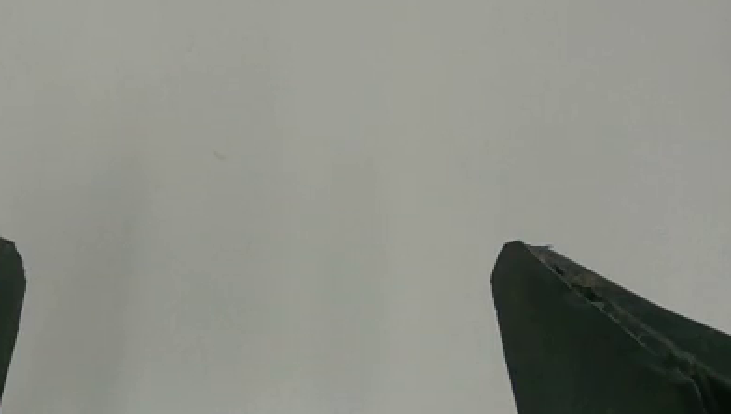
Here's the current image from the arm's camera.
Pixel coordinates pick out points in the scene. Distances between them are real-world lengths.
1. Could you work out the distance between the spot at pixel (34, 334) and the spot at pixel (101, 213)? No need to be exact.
5 centimeters
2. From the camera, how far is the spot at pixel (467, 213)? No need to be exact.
41 centimeters
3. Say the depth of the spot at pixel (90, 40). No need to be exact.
32 centimeters
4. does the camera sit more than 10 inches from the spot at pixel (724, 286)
yes
